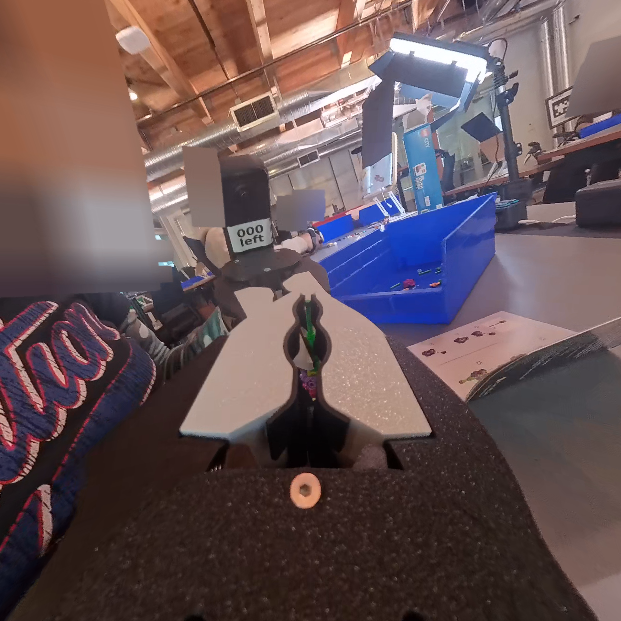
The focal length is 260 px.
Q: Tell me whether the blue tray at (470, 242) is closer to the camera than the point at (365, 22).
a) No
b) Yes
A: b) Yes
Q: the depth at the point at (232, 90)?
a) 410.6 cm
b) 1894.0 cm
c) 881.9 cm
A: a) 410.6 cm
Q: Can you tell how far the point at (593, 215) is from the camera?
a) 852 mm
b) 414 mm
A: b) 414 mm
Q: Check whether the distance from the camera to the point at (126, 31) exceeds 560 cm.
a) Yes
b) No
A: b) No
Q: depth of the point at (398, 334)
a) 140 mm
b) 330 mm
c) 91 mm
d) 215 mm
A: b) 330 mm
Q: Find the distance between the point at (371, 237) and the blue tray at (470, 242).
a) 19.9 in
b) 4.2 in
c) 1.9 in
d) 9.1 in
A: d) 9.1 in
